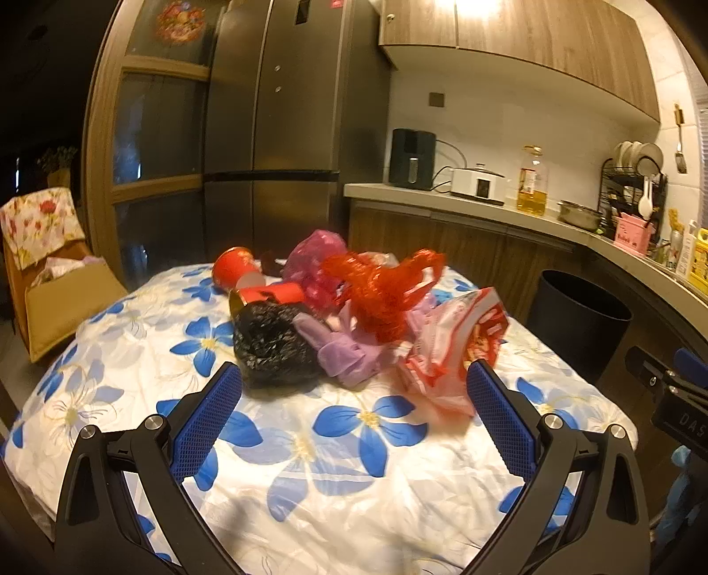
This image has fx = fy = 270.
- Find the depth of the surface at (348, 115). No need to be exact.
- 89 cm.
- I'd like to know which is nearer the camera: the surface at (170, 116) or the surface at (370, 452).
- The surface at (370, 452).
- Report the point-to-point distance between the surface at (348, 115) and the surface at (150, 153). No need to be exact.
- 90 cm.
- What is the distance between the camera and the surface at (324, 189)? No need to be exact.
- 94 cm.
- The surface at (324, 189) to the surface at (459, 321), how far? No need to be exact.
- 80 cm.
